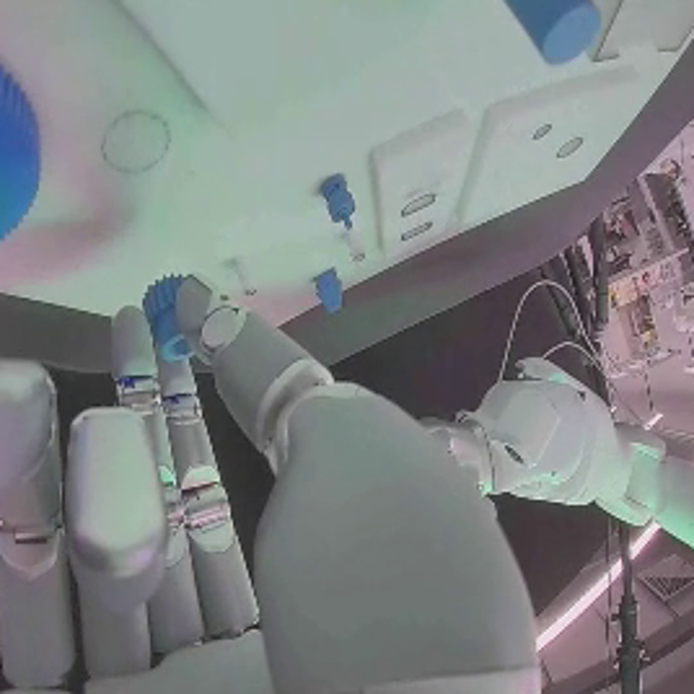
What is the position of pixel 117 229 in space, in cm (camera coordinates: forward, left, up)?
(12.4, 9.3, 4.4)

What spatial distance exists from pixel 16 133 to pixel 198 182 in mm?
77

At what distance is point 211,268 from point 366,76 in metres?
0.122

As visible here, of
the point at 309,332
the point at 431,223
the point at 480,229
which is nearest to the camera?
the point at 431,223

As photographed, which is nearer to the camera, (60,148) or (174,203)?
(60,148)

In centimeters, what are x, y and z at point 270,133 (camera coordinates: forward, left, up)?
(12.7, 2.6, 6.7)

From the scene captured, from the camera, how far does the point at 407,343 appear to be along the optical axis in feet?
2.467

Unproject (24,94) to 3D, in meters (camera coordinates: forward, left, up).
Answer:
(0.058, 0.077, 0.059)

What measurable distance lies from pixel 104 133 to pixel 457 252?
13.96 inches

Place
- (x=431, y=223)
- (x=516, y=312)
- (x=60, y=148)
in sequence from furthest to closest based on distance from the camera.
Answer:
(x=516, y=312) → (x=431, y=223) → (x=60, y=148)

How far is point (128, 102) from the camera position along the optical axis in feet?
0.271

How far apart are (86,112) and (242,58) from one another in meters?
0.046

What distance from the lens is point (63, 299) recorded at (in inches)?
5.42

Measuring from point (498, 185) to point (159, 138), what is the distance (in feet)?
0.747

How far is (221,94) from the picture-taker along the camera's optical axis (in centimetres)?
9.1

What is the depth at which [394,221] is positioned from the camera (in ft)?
0.766

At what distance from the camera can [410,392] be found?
0.758m

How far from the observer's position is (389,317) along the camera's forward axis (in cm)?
56.0

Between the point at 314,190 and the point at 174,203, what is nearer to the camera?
the point at 174,203

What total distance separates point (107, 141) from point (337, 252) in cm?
18.6

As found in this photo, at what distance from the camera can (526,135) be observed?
0.628 feet

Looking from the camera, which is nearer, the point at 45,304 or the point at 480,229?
the point at 45,304

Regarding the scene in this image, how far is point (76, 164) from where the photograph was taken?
0.285 feet
